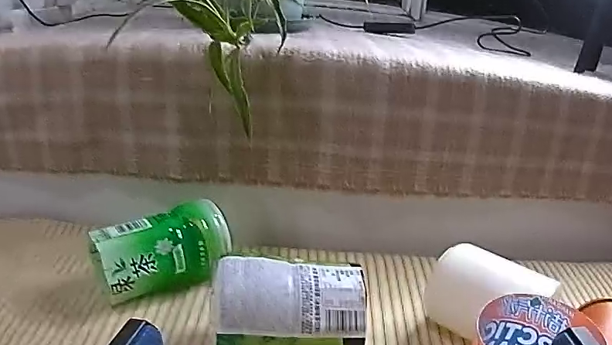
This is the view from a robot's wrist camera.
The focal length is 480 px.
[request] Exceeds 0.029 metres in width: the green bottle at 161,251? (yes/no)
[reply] yes
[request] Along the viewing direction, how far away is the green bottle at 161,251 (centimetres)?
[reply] I'd say 36.1 centimetres.
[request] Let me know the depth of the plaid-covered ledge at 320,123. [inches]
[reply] 17.2 inches or so.
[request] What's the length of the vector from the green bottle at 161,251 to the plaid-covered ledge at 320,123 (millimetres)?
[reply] About 183 millimetres apart.
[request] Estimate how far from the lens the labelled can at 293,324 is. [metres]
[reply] The depth is 0.281 metres.
